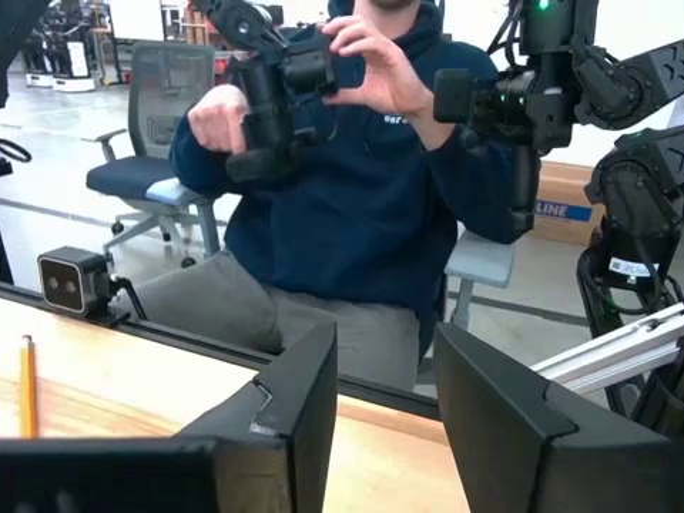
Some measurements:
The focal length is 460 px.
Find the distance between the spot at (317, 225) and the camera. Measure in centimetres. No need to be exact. Looks like 60 cm.
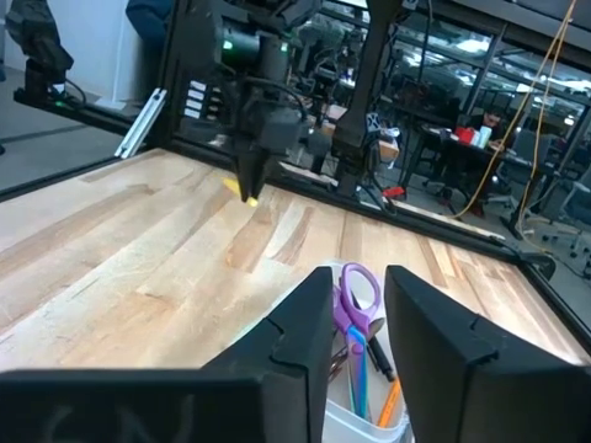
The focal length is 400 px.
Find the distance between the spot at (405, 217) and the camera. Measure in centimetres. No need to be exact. Looks like 73 cm.
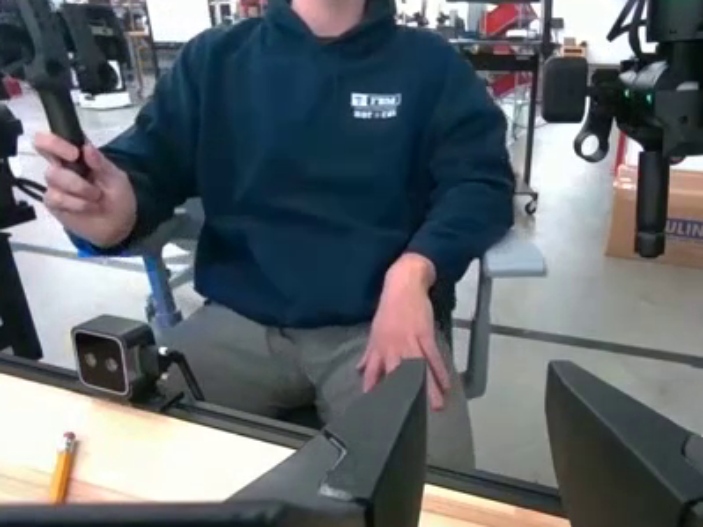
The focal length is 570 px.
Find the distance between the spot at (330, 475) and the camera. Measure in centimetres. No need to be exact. Looks like 6 cm.
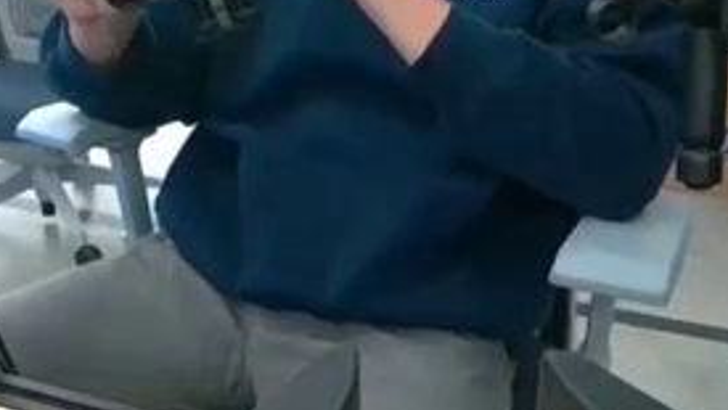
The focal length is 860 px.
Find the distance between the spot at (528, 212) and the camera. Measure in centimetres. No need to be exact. Looks like 59 cm.
